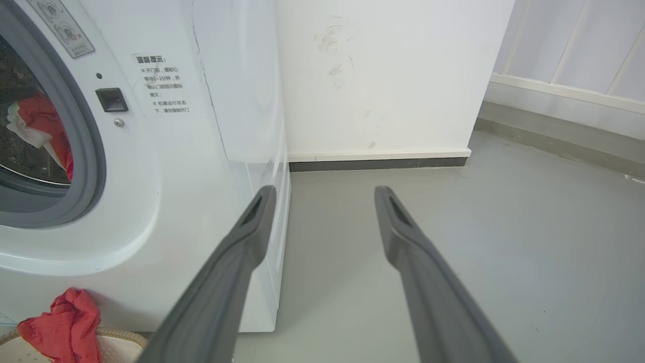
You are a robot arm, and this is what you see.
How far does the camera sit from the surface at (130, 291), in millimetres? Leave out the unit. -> 384
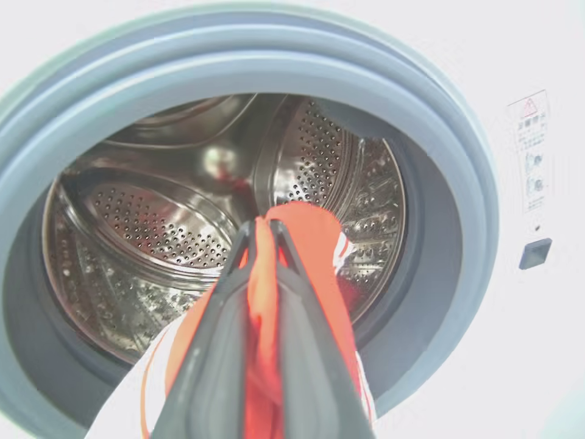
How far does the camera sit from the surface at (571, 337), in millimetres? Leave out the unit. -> 254
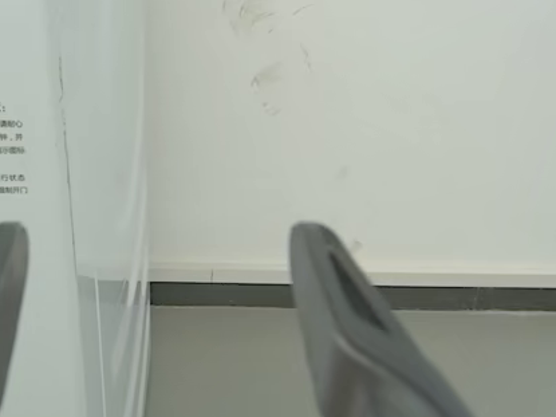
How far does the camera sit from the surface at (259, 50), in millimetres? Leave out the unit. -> 914
